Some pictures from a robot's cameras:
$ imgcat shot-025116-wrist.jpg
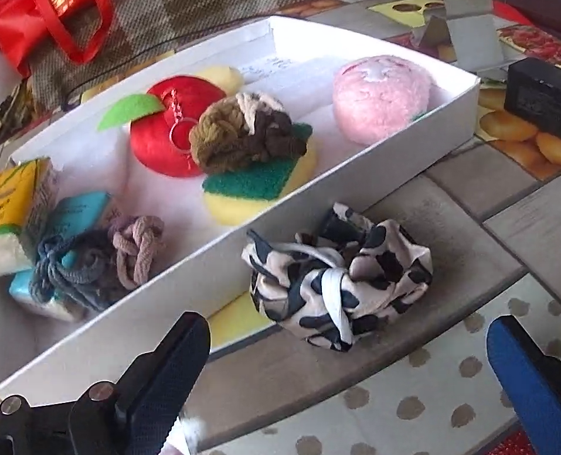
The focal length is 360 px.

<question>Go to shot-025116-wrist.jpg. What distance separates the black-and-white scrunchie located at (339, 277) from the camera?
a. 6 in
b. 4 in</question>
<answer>b</answer>
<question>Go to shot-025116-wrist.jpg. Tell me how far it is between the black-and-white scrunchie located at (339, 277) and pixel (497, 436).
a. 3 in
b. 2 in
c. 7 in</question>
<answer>a</answer>
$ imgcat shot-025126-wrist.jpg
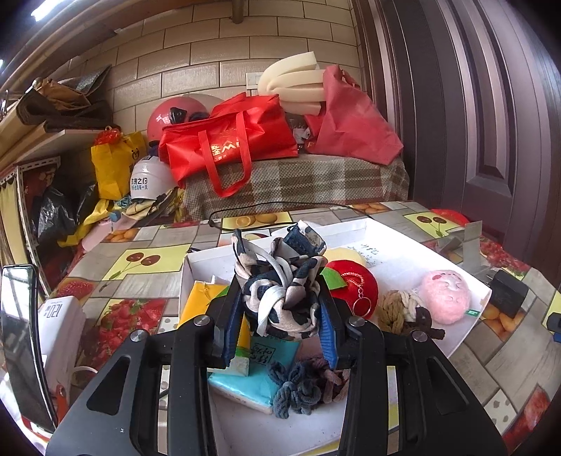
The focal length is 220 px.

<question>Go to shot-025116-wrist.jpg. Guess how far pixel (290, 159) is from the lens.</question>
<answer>7 in</answer>
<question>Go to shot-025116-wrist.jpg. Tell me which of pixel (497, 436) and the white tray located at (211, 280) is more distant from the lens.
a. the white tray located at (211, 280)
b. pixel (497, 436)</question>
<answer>a</answer>
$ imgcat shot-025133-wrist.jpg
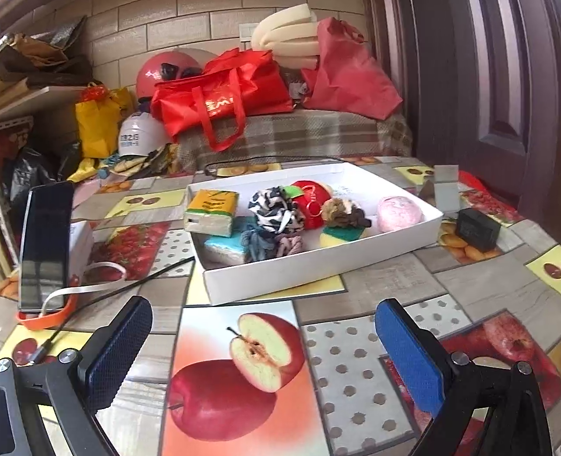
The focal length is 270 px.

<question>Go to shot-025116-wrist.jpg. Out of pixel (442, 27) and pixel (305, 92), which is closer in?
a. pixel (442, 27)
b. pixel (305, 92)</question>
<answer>b</answer>
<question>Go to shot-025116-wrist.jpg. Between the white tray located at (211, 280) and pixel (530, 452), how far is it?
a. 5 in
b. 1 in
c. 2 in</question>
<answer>a</answer>
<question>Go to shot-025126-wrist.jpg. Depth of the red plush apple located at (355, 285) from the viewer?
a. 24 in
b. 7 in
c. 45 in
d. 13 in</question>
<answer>b</answer>
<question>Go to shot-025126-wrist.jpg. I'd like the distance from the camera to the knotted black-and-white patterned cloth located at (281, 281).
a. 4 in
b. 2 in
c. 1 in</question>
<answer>a</answer>
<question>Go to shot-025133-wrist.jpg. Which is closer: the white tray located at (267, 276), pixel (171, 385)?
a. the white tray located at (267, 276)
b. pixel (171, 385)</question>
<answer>b</answer>
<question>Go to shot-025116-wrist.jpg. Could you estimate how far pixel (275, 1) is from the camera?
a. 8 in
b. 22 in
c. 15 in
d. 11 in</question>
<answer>b</answer>
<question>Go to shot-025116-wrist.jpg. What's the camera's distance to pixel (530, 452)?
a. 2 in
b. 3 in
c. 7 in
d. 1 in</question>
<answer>b</answer>
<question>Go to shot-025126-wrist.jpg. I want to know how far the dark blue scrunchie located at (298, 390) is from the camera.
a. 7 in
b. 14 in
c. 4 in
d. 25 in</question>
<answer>c</answer>
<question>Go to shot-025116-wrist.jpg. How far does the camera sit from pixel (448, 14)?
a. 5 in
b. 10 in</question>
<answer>b</answer>
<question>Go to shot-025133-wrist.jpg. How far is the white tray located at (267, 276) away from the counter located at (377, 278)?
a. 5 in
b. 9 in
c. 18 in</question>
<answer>a</answer>
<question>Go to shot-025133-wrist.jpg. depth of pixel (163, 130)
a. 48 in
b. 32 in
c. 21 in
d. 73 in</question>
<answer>b</answer>
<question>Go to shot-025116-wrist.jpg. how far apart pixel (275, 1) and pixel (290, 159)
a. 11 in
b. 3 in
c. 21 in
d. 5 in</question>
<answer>c</answer>
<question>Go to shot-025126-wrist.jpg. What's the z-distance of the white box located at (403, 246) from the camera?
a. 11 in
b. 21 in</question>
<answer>a</answer>
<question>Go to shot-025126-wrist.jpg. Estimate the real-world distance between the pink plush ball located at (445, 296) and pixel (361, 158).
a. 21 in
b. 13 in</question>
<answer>a</answer>
